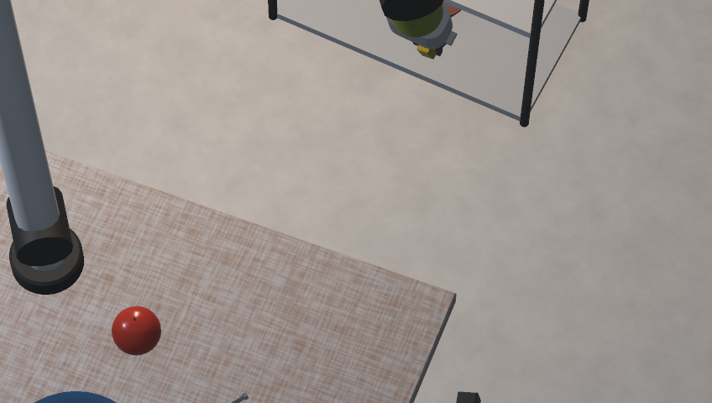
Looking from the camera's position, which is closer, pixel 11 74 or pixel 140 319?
pixel 11 74

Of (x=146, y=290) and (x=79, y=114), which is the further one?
(x=79, y=114)

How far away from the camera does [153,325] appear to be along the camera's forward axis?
3.357 meters

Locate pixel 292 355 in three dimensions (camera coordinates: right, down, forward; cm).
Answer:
(-8.9, 21.5, 339.5)

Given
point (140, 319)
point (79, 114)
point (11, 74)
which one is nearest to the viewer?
point (11, 74)

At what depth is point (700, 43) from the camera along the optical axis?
4697 mm

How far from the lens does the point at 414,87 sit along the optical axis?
464.3 centimetres

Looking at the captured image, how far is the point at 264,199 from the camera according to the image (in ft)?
14.829

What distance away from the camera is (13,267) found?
342.5 centimetres

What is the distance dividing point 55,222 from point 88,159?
1.236 m

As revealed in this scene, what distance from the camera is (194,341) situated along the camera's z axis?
340.5 cm

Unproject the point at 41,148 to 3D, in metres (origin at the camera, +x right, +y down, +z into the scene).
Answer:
(-0.410, -0.070, 3.170)

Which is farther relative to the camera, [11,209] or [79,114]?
[79,114]

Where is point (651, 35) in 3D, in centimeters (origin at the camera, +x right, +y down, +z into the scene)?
(57.3, -32.1, 470.5)

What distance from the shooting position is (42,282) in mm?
3411

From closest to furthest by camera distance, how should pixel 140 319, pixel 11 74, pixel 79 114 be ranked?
1. pixel 11 74
2. pixel 140 319
3. pixel 79 114

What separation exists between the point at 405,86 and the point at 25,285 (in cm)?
138.2

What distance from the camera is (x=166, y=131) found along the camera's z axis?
4.592m

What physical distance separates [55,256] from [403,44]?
1.454m

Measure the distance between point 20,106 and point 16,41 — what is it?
0.418ft

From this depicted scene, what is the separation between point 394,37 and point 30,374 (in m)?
1.511

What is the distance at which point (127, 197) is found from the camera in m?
3.520

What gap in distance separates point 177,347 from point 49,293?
20.1 cm
